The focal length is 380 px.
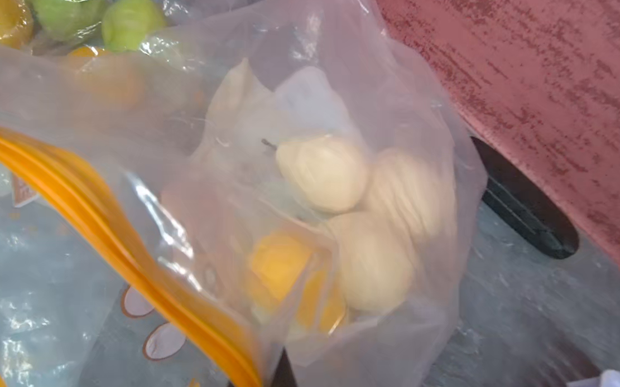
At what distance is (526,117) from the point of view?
528 mm

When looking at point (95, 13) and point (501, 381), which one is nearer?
point (95, 13)

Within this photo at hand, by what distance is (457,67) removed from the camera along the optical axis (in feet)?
1.81

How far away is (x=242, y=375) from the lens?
0.08 m

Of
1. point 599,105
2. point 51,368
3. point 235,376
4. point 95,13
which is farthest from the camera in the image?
point 599,105

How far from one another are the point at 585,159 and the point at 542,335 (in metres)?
0.22

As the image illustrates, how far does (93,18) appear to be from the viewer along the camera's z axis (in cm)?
33.4

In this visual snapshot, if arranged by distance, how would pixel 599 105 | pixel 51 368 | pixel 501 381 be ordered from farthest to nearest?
pixel 599 105, pixel 501 381, pixel 51 368

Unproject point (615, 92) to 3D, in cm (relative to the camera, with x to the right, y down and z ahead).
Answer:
(33.6, -10.7, 45.4)

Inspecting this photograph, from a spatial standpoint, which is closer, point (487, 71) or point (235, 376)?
point (235, 376)

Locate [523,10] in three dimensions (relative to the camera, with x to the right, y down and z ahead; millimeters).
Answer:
(252, -207, 467)

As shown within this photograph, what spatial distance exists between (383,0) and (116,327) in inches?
21.16

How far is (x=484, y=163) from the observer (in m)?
0.47

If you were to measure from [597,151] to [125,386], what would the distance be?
55.4 cm

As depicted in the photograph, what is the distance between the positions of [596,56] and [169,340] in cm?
51.5

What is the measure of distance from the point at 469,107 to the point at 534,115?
0.08 m

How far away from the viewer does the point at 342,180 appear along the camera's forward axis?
317mm

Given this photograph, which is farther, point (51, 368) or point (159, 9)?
point (159, 9)

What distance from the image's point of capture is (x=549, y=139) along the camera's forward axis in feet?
1.72

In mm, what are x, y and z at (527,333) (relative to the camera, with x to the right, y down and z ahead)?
(211, 127, 417)

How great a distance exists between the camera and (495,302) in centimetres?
42.1

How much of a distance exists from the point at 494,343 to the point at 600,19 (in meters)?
0.34

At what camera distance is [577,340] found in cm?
43.9
